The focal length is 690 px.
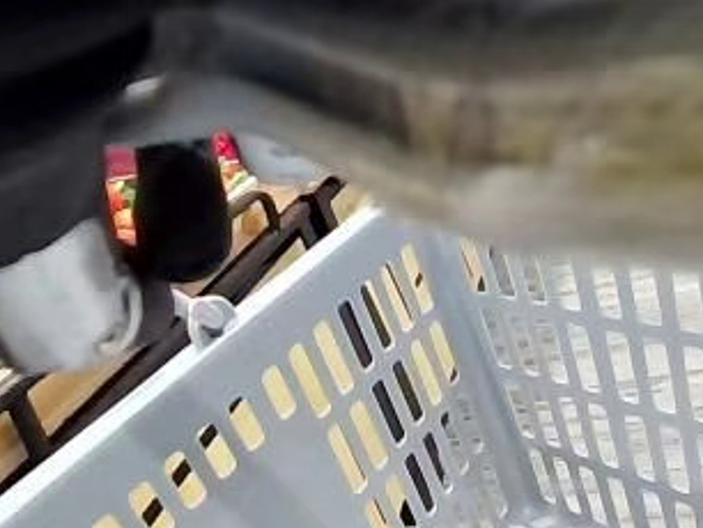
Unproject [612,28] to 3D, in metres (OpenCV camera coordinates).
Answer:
(0.023, -0.021, 0.061)

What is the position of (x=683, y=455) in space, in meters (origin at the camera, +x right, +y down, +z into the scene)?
(0.131, 0.075, 0.293)

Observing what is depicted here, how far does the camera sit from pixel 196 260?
0.125m

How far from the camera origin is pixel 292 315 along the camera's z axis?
0.259 m

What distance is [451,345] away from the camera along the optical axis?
0.327 m

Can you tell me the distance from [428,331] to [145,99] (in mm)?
245

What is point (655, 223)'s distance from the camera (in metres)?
0.068

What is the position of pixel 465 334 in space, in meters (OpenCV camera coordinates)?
(0.052, 0.032, 0.330)

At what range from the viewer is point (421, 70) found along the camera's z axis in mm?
68

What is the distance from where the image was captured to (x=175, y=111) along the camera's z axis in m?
0.084

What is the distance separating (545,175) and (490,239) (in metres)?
0.010

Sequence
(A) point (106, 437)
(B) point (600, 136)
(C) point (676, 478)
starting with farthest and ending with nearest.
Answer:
(C) point (676, 478)
(A) point (106, 437)
(B) point (600, 136)

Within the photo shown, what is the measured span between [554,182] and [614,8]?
1.7cm

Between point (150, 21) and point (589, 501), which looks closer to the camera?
point (150, 21)

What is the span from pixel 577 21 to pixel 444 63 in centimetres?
1.2

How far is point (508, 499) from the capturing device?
37.5 centimetres

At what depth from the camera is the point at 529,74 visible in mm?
64

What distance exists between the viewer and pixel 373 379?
29.4 cm

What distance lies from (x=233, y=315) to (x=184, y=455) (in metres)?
0.049

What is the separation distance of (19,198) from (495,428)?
0.313 metres

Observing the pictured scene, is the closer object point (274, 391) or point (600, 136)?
point (600, 136)

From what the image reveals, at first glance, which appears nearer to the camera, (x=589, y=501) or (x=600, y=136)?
(x=600, y=136)

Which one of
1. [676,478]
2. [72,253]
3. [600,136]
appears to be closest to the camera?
[600,136]
